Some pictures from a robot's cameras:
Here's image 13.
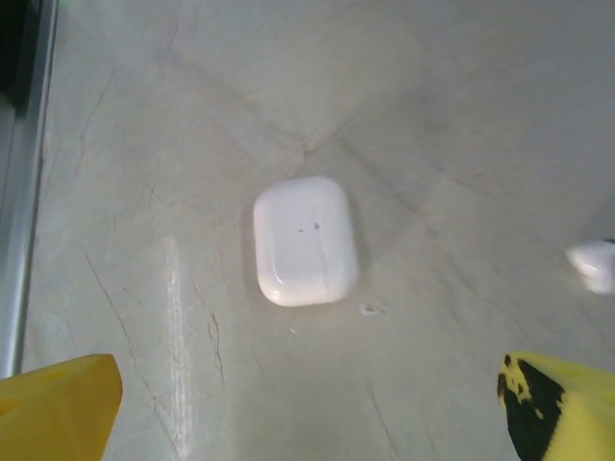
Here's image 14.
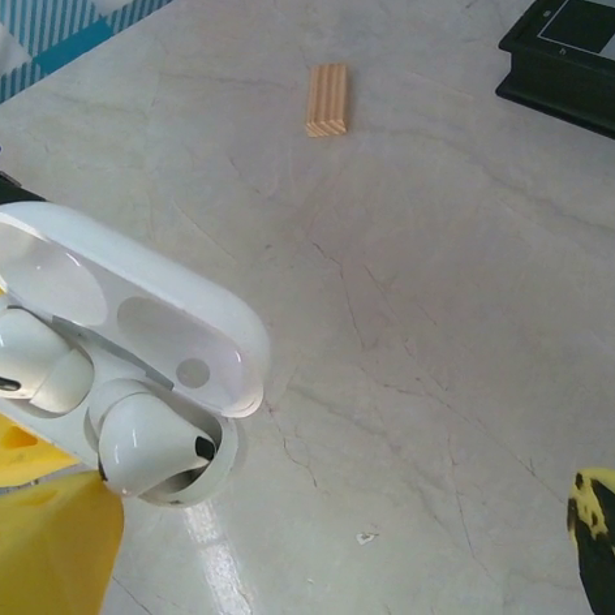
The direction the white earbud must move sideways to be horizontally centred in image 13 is left.
